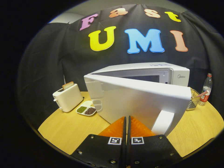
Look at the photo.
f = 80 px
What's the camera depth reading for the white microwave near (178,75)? approx. 16.7 cm
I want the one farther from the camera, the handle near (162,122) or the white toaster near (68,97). the white toaster
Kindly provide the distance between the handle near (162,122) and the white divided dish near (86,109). approx. 45.5 cm
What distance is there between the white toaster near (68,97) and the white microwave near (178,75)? approx. 59.9 cm
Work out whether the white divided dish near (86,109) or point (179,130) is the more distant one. the white divided dish near (86,109)
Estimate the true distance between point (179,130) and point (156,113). approx. 22.1 cm
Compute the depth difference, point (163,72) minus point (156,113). approx. 9.7 cm
